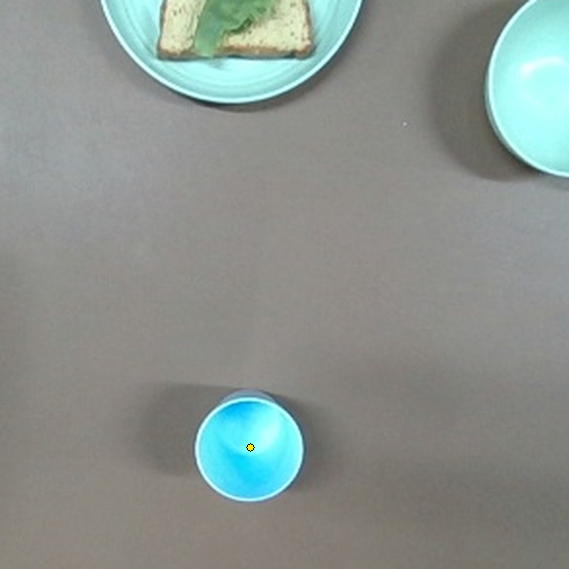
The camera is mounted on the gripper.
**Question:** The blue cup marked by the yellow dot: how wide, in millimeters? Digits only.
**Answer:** 82

